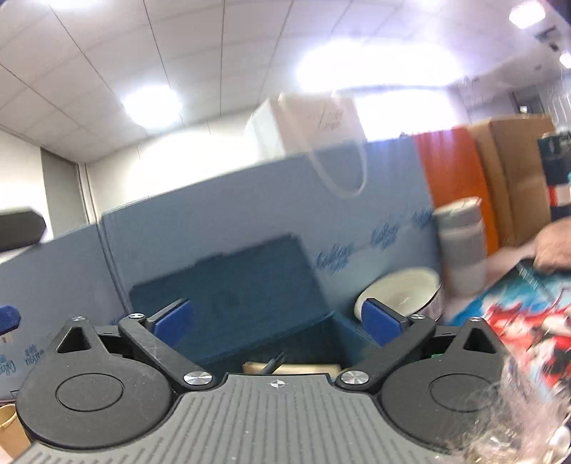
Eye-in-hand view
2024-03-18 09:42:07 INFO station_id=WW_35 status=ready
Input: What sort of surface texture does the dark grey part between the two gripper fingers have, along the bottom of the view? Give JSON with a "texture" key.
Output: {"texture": "fine parallel ridges"}
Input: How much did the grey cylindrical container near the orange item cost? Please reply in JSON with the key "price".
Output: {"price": "can't tell from the photo"}
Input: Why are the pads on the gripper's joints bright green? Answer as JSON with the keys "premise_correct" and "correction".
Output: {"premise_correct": false, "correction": "The pads are blue, not bright green."}
Input: what depth is the dark blue storage box at [342, 329] at
(in inches) Number only.
Output: 10.2
Input: Is the white bowl at [399, 296] less than 20 inches away from where the picture was taken? True or false?
Output: true
Input: Depth estimate for the grey tumbler at [462, 243], please. (in inches) Number only.
Output: 12.8
Input: Check whether the distance from the camera to the surface at [161, 327] is below 2.4 inches. True or false?
Output: false
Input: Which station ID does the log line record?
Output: WW_35
